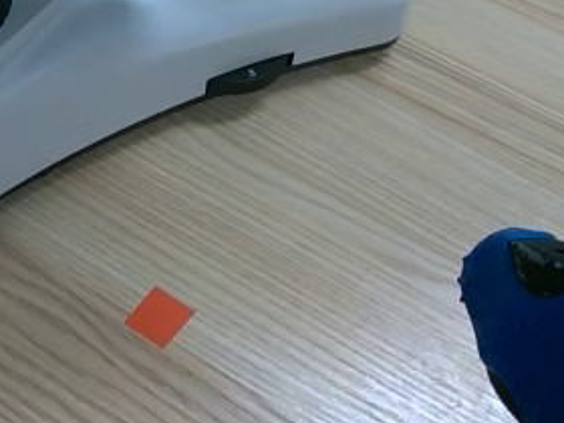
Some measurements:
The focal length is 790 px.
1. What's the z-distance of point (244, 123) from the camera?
35.1 centimeters.
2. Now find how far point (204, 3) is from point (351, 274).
12.3 centimeters.
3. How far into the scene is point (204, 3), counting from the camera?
31.6 centimeters.
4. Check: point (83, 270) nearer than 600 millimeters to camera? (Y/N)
Y.
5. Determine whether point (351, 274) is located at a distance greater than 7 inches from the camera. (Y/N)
Y.
